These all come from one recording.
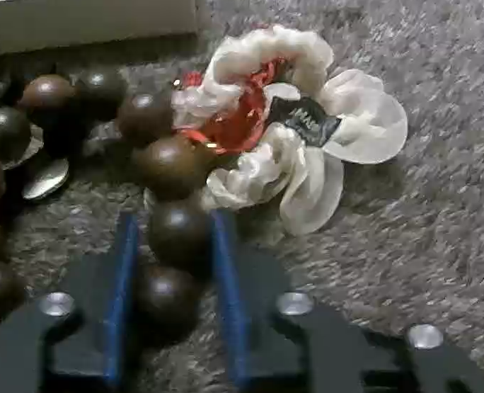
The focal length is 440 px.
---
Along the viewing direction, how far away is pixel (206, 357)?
11.7 cm
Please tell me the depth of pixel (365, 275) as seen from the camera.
13.1 cm
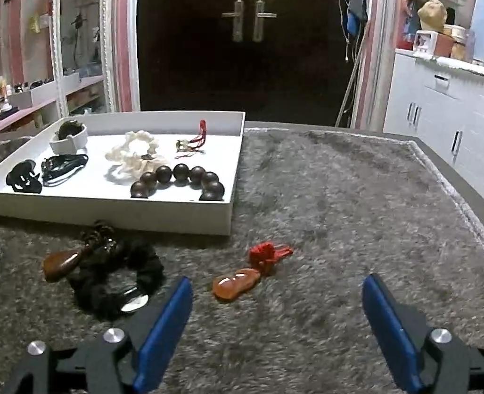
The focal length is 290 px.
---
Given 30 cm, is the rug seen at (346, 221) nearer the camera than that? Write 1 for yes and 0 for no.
1
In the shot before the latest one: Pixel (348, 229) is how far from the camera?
13.9 cm
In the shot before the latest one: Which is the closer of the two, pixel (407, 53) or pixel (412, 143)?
pixel (412, 143)
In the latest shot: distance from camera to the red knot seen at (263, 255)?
20.1 cm
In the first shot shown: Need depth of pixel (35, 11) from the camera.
16.4 cm
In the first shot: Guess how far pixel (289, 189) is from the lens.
13.3 cm
